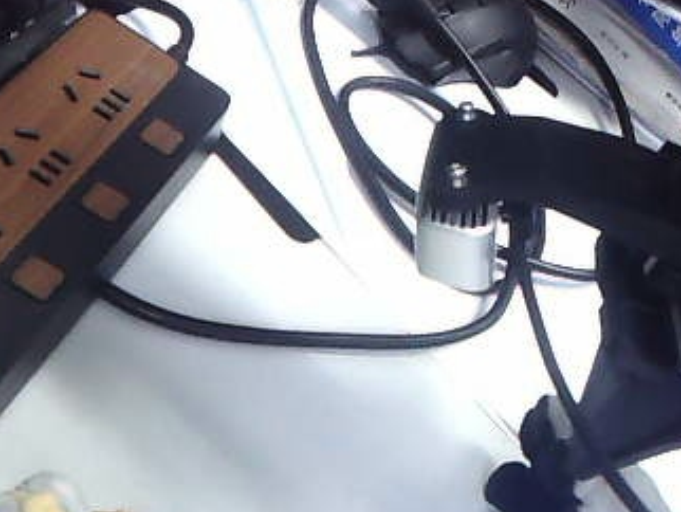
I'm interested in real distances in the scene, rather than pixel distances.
The distance separating point x=483, y=500 and point x=295, y=130 is roughly 19.9 centimetres.
In the comparison between point x=483, y=500 and point x=214, y=17, the closer to the camera is point x=483, y=500.
The real-world distance between point x=106, y=238 and point x=417, y=324 is approximately 15.5 centimetres.
Measured point to point, point x=172, y=320 and point x=641, y=331 are 18.3 centimetres apart.
